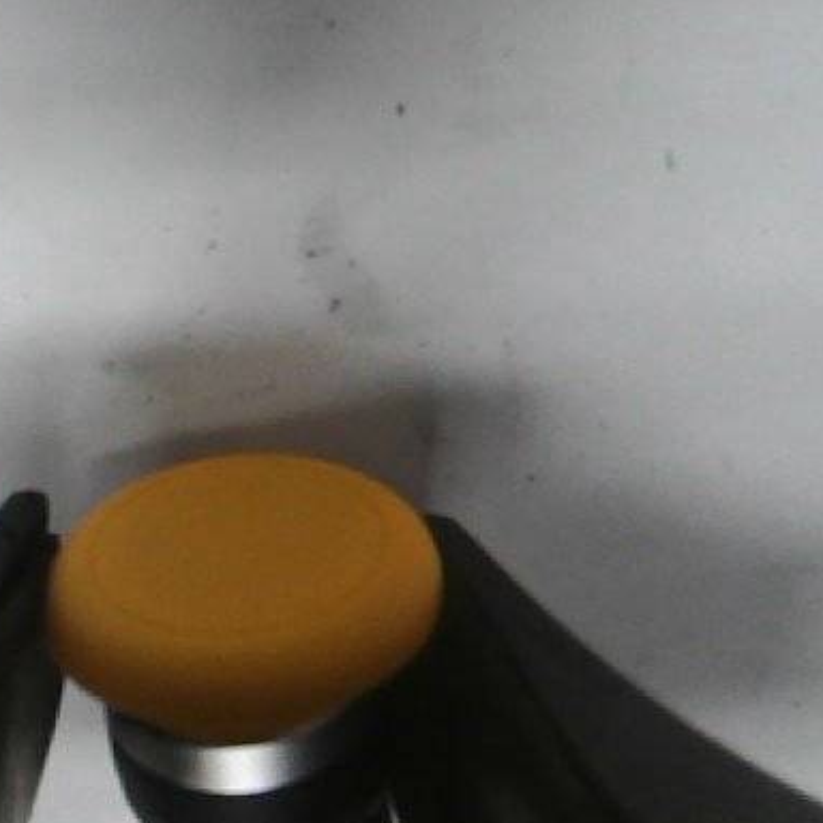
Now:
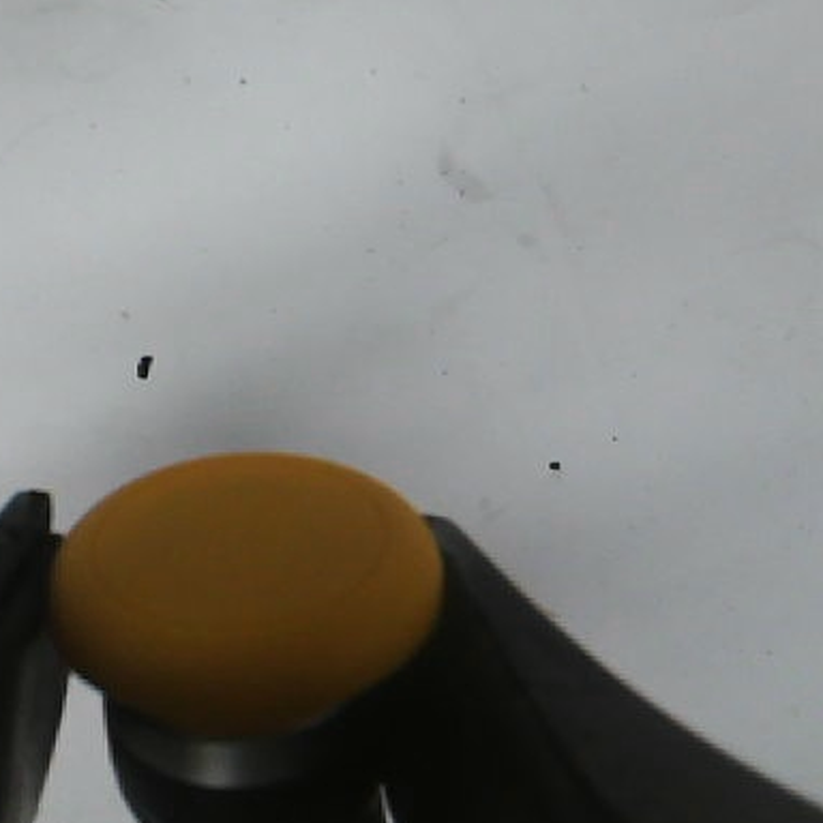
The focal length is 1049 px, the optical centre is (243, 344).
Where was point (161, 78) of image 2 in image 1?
out of view
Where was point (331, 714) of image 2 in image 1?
on the gripper
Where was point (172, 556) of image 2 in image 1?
moved
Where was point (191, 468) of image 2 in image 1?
moved
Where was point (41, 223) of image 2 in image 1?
out of view
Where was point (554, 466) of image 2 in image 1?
out of view
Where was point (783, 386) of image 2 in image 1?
out of view
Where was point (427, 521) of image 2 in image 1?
on the gripper
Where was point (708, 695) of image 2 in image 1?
out of view
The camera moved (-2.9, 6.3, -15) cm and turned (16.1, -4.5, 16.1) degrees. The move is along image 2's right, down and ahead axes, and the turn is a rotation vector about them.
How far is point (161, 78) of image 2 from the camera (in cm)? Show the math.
Match in image 1: out of view, so can't triangulate
Depth by eye ~ 26.3 cm
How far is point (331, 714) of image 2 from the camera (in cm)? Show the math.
Match in image 1: it moves with the camera, so can't triangulate
Depth by eye ~ 9.0 cm
